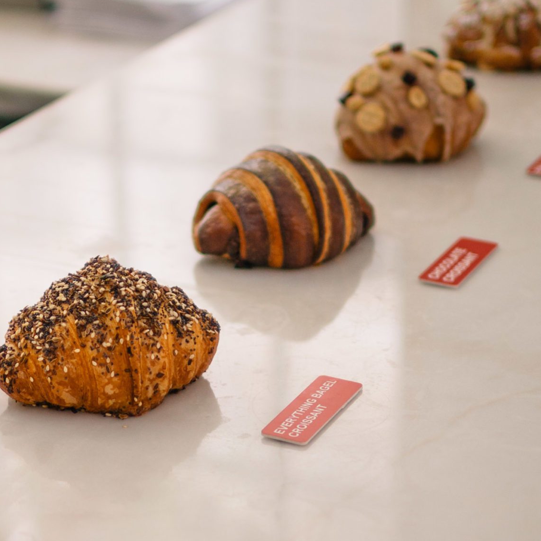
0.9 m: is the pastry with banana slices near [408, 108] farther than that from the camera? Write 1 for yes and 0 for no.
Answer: 1
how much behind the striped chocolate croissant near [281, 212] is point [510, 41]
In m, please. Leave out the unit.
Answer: 0.40
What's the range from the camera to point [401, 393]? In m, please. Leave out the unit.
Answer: 1.10
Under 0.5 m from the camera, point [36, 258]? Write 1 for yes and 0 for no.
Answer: 0
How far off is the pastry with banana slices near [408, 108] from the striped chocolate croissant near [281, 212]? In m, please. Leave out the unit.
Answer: 0.21
